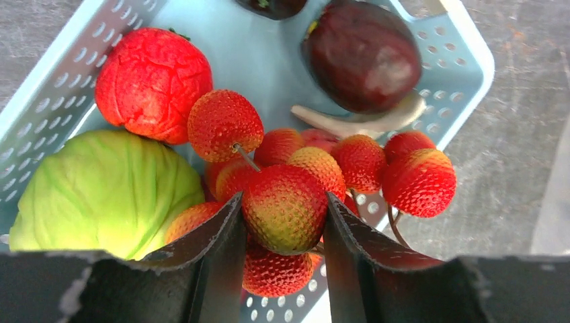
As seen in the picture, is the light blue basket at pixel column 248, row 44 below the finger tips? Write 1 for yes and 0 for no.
0
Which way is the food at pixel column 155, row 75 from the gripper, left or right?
Left
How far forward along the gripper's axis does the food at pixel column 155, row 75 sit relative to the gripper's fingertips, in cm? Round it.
5 cm
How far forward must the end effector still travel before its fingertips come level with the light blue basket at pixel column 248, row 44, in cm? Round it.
13 cm
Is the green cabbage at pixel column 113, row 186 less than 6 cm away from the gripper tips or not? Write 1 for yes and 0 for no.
0
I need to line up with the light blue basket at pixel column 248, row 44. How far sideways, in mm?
29 mm left
